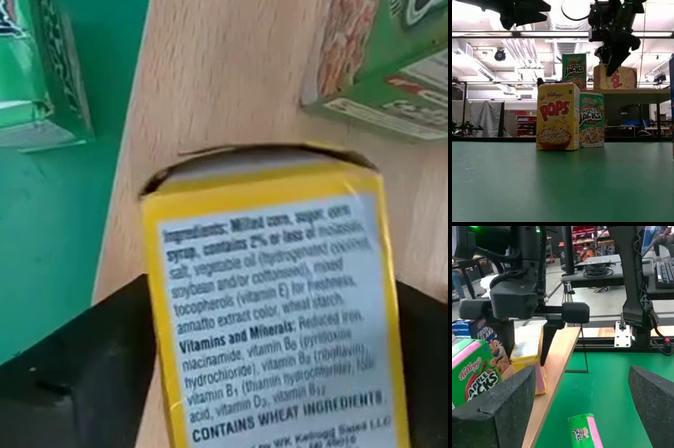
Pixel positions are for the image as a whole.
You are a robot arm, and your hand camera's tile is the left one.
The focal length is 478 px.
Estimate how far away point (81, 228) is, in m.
0.286
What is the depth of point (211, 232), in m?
0.077
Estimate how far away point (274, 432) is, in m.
0.079
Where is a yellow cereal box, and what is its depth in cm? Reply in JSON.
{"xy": [267, 323], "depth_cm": 7.9}
